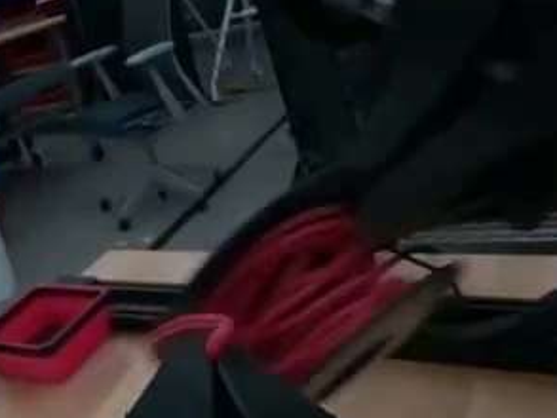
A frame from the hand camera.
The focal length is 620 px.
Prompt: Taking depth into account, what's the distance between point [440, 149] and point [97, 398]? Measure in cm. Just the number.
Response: 47.3

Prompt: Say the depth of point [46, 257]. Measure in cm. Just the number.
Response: 292.4

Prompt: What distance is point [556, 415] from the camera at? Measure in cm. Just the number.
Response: 46.0

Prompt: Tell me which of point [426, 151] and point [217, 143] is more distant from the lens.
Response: point [217, 143]

